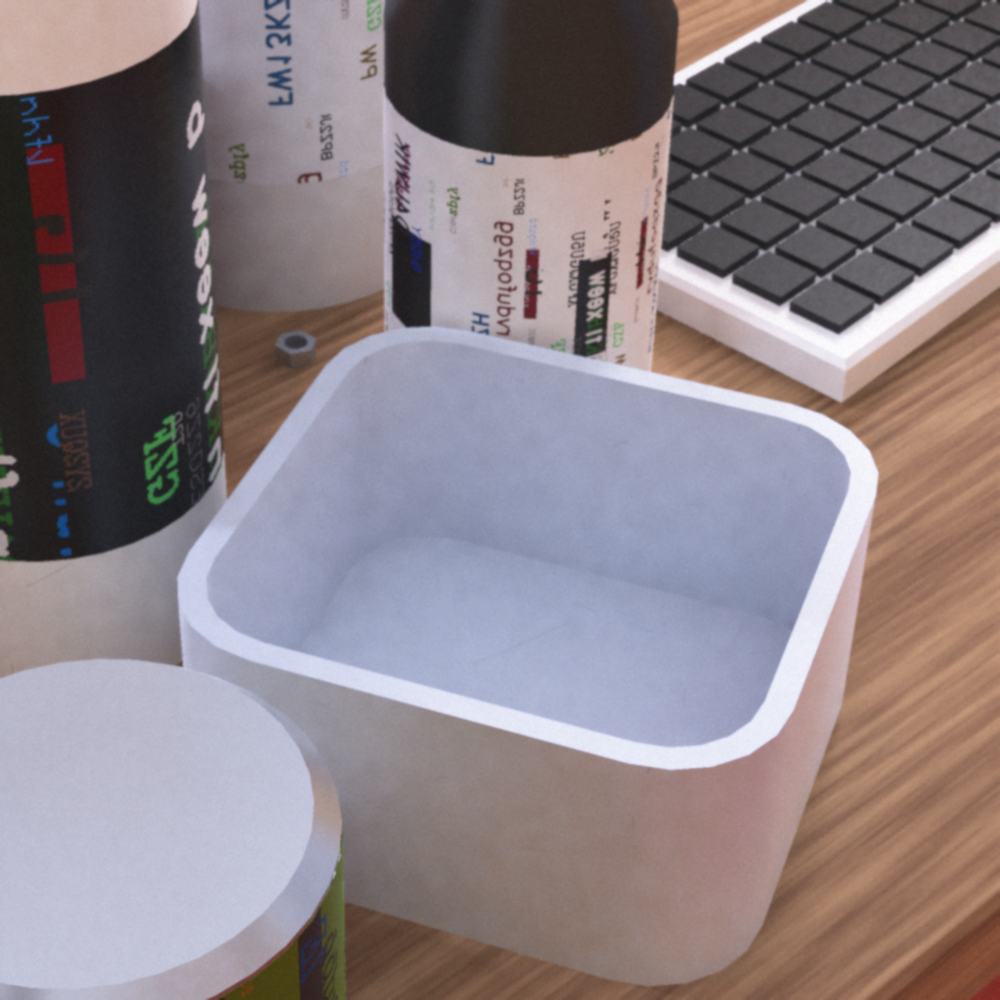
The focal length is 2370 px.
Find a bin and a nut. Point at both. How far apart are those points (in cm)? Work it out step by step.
Bin: pixel (555, 608), depth ≈ 54.5 cm
Nut: pixel (296, 349), depth ≈ 62.0 cm
Offset in the image plane ≈ 9.2 cm
Depth offset = 62.0 - 54.5 = 7.5 cm
Distance = sqrt(offset in the image plane^2 + depth offset^2) = sqrt(9.2^2 + 7.5^2) = 11.9 cm
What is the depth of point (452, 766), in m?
0.44
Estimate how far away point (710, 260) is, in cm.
63.7
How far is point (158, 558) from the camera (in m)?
0.51
